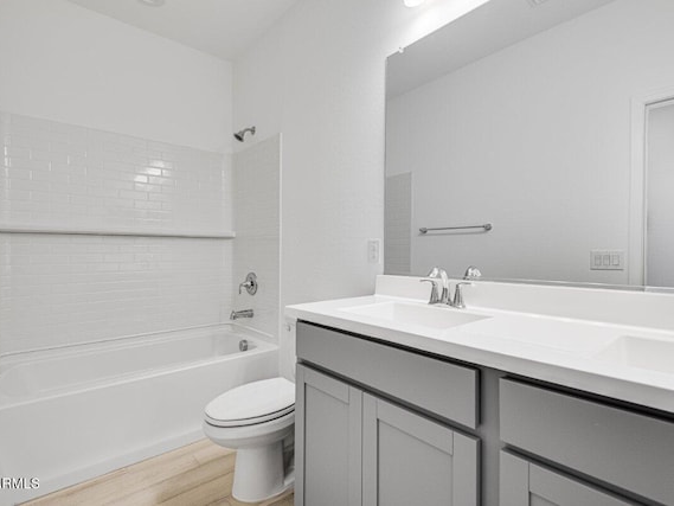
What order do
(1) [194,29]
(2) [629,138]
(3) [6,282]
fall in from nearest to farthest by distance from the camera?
1. (2) [629,138]
2. (3) [6,282]
3. (1) [194,29]

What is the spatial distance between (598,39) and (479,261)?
797 mm

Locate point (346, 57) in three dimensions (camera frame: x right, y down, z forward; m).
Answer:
(0.05, -1.03, 1.93)

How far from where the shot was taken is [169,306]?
2666 millimetres

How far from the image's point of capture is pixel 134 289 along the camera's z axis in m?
2.51

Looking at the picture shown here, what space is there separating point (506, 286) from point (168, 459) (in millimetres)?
1866

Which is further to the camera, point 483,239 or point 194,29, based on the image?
point 194,29

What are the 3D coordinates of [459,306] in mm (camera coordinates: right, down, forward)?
(461, 202, 1385)

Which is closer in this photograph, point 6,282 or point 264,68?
point 6,282

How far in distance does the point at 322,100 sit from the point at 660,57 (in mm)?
1466

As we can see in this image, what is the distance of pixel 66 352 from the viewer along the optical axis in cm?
222

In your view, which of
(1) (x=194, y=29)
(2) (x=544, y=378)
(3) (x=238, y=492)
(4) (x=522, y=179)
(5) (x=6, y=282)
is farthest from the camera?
(1) (x=194, y=29)

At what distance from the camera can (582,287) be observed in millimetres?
1172

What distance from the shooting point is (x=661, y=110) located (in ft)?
3.39

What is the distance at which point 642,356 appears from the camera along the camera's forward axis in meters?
0.90

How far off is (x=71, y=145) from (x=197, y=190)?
824 mm

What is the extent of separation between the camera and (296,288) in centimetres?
227

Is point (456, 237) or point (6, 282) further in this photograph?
point (6, 282)

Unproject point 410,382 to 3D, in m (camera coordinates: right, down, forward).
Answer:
(0.19, 0.33, 0.94)

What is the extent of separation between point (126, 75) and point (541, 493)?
9.94 ft

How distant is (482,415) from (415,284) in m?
0.83

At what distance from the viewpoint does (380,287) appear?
5.78 ft

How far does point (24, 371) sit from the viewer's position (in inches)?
79.5
